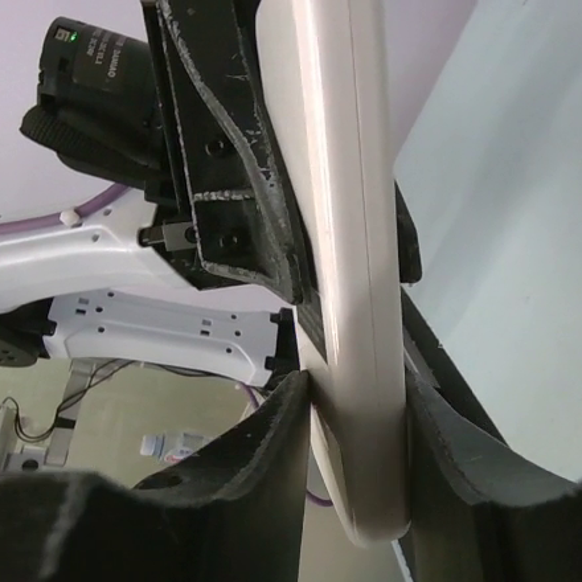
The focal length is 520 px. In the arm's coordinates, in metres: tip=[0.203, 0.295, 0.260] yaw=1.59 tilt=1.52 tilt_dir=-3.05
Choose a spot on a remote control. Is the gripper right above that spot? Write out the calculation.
Remote control: pixel (349, 238)
Spot straight below the gripper: (357, 379)
Error right in the image ~ 0.051 m
Error up in the image ~ -0.001 m
Image right, in the arm's axes = (cos(yaw), sin(yaw)) = (cos(1.59), sin(1.59)) = (-0.019, 1.000)
Image up, in the arm's axes = (-sin(yaw), cos(yaw)) = (-1.000, -0.019)
Move = error right * image right + error up * image up = 0.051 * (-0.019, 1.000) + (-0.001) * (-1.000, -0.019) = (0.000, 0.051) m
Goal = tip + move = (0.203, 0.295) + (0.000, 0.051) = (0.203, 0.346) m
Length of the move = sqrt(0.000**2 + 0.051**2) = 0.051 m
Lined up (within 0.02 m)? 0.051 >= 0.02, so no
